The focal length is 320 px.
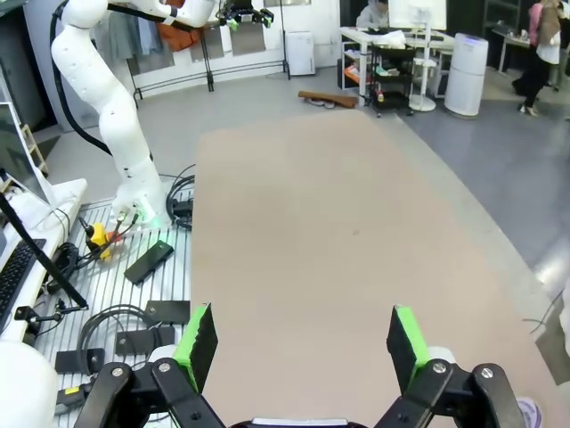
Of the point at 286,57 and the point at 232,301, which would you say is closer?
the point at 232,301

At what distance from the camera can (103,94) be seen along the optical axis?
0.69m

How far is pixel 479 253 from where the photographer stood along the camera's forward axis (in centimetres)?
60.0

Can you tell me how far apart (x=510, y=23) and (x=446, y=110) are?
2848 millimetres

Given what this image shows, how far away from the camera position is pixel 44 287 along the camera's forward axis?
78.0cm

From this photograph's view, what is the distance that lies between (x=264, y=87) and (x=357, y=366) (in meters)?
3.76

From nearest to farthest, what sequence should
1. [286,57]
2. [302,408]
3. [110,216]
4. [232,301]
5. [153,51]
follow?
[302,408] → [232,301] → [110,216] → [153,51] → [286,57]

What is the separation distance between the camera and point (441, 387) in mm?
82

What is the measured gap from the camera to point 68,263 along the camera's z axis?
816 mm

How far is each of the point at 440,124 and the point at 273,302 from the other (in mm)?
2946

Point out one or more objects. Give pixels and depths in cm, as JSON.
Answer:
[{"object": "bare tabletop", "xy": [338, 242], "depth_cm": 66.0}]

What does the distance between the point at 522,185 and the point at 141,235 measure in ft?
8.70

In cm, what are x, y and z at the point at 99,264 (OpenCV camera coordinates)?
(-55.8, 12.9, 85.6)

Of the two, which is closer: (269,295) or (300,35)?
(269,295)

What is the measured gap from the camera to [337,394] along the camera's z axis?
0.44 metres

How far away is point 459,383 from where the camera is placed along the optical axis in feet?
0.28

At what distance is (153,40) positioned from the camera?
327.6 centimetres

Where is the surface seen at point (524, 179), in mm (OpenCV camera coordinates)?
(1977, -345, 2155)
